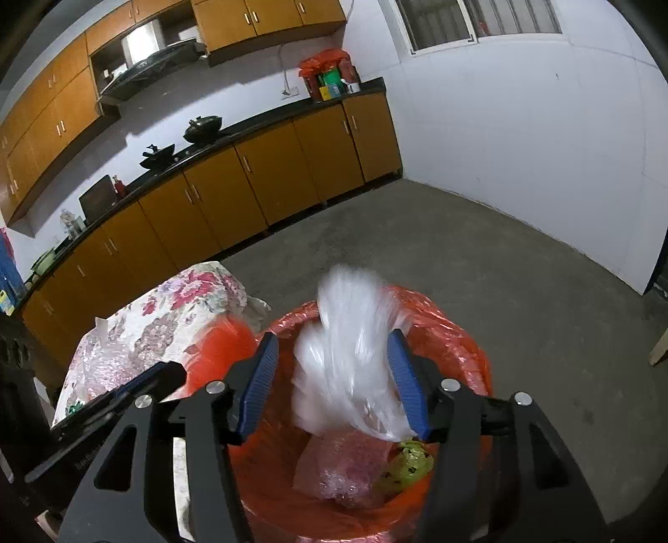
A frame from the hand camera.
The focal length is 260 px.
more distant of the red-lined trash bin at (x=454, y=334) / the spot at (x=422, y=58) = spot at (x=422, y=58)
the spot at (x=395, y=95) distance from viewpoint (centimetres) = 149
the spot at (x=514, y=352) z distance from camera (centimetres) = 63
distance the red-lined trash bin at (x=454, y=334) to the spot at (x=488, y=341) (centimetres) = 63
the spot at (x=269, y=261) distance from viewpoint (centimetres) = 155
lens-to-spot at (x=488, y=341) distance (centimetres) = 70
the spot at (x=415, y=125) z-depth (centimetres) = 152
